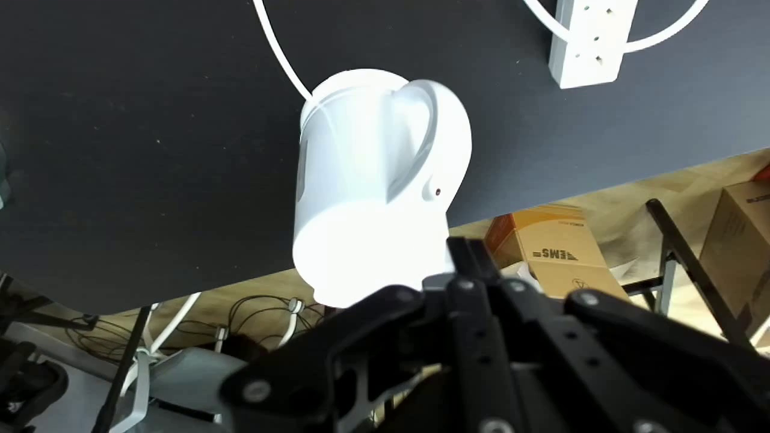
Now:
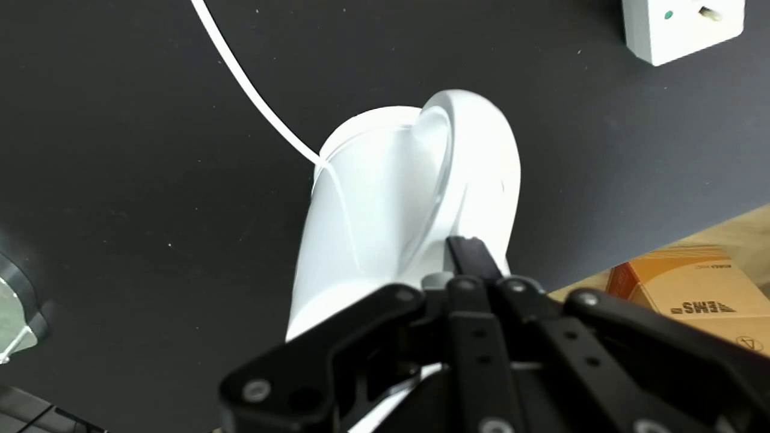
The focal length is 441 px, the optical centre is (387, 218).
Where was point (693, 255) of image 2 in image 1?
[559, 212]
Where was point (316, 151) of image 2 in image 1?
[310, 90]
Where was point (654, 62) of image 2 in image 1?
[561, 86]
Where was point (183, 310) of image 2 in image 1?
[153, 197]
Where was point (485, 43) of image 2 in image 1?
[456, 40]
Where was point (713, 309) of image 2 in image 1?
[563, 256]
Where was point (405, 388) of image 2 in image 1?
moved
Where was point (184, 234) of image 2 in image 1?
[174, 134]
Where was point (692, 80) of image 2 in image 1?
[582, 98]
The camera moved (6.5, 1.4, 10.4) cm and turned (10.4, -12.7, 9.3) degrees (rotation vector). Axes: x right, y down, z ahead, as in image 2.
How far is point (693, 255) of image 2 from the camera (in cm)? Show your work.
Match in image 1: (559, 212)
Lens distortion: small
Corrected for the turn = (559, 212) rotated by (-10.4, 12.7, -9.3) degrees = (690, 257)
Shift in x = 690 - 693 = -3 px, too small to triangulate
Estimated depth ~ 134.3 cm
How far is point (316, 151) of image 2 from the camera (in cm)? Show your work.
Match in image 1: (310, 90)
Lens distortion: small
Corrected for the turn = (310, 90) rotated by (-10.4, 12.7, -9.3) degrees = (397, 180)
Shift in x = 397 - 316 = 81 px
Pixels from centre = 397 - 387 = 10 px
Depth = (focal length * move right - pixels from centre * move ahead) / shift = (441 * 6.5 - 10 * 10.4) / 81 = (2866.5 - 104) / 81 = 2762.5 / 81 = 34.1 cm
